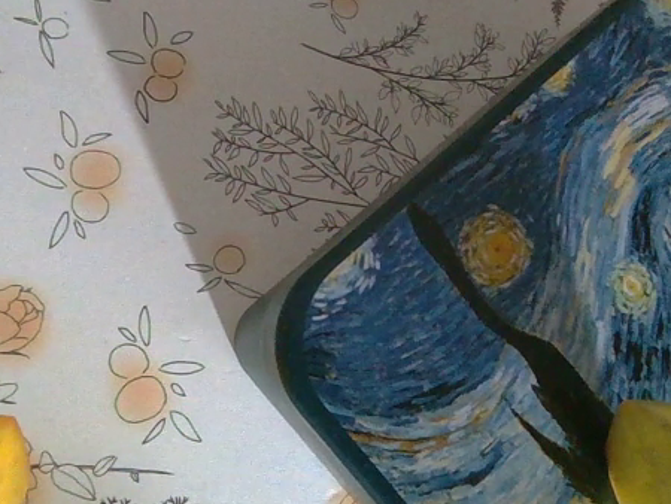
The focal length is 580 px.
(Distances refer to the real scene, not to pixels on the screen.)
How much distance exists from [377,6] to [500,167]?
0.355 ft

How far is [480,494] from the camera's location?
8.9 cm

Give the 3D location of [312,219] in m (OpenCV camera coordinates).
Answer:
(-0.007, -0.009, 0.167)

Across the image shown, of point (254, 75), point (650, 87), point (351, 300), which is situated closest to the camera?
point (351, 300)

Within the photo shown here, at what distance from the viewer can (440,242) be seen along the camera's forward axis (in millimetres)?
92

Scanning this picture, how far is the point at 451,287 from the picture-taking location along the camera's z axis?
0.300ft

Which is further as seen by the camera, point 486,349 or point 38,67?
point 38,67

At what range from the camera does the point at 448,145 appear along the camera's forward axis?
0.097 m

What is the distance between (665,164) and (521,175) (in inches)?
1.21

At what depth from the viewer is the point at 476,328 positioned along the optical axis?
92 millimetres

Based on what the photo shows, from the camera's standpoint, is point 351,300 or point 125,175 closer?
point 351,300

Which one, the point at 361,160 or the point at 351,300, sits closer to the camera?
the point at 351,300

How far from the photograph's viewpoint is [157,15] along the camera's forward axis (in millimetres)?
162

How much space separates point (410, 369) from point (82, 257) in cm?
9.8

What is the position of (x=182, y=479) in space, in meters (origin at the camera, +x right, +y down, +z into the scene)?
(-0.039, 0.057, 0.147)

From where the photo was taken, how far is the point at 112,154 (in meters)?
0.153

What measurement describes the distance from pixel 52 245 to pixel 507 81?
0.149 metres

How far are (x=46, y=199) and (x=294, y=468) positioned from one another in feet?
0.316

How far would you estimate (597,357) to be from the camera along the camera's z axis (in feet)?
0.321

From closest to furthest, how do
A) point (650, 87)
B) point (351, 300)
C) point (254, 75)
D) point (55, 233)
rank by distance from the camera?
point (351, 300) < point (650, 87) < point (55, 233) < point (254, 75)

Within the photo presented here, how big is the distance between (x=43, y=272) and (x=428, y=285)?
0.104 m

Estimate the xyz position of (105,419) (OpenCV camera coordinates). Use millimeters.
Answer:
(-58, 42, 144)

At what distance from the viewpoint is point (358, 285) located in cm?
8.8
